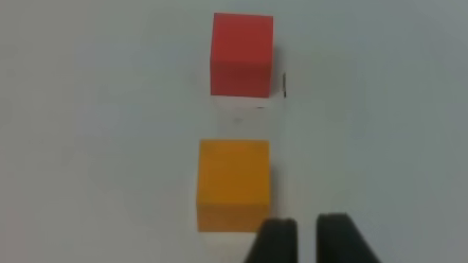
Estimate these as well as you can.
Relative to my fingertips, how far to the side is the orange cube at [233, 173]?

Just about 0.022 m left.

Exercise: find the lateral displacement from the fingertips to the red cube at [240, 62].

0.019 m left, more or less.

would 0.1 m of forward travel leave the gripper short of the red cube at [240, 62]
Yes or no?

yes

If we only count the gripper's forward direction, how far is the orange cube at [233, 173] from the fingertips?

The orange cube at [233, 173] is 0.214 m ahead.

